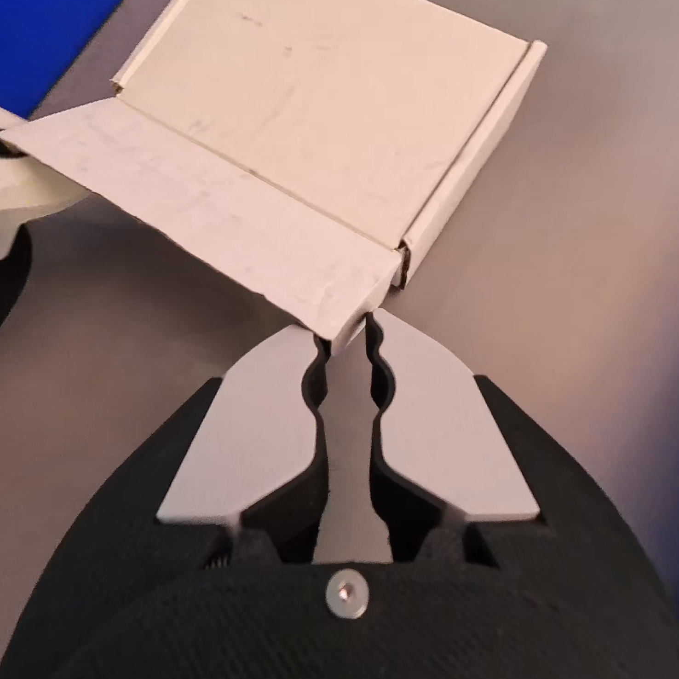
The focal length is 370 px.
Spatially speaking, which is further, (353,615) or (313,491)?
(313,491)

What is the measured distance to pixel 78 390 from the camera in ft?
0.67

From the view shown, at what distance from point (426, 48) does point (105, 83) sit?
20.4cm

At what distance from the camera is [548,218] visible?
0.19 meters

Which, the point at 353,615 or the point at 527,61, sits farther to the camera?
the point at 527,61

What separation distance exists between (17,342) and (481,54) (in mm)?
271

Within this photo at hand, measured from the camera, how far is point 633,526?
0.527 feet

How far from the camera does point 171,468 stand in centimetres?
7.3

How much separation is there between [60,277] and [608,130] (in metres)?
0.31

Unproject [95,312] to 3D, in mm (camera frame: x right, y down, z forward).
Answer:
(-134, -14, 210)

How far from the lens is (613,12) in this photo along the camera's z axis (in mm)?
204

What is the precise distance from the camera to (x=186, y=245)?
12.8 cm

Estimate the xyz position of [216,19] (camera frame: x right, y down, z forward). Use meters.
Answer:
(-0.055, -0.142, 0.167)

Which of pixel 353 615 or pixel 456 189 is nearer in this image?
pixel 353 615

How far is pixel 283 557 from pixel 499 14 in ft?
1.05

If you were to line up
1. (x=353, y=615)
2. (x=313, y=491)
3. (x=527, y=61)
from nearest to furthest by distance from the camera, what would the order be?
(x=353, y=615), (x=313, y=491), (x=527, y=61)

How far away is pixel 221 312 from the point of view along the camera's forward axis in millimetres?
201

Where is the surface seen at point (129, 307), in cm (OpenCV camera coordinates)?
(-11.5, -1.7, 20.8)

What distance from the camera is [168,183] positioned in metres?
0.14

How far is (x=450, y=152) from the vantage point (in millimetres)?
143

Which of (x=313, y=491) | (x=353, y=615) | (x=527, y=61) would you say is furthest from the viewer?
(x=527, y=61)

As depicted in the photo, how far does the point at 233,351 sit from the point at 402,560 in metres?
0.13

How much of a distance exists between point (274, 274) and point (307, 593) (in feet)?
0.31
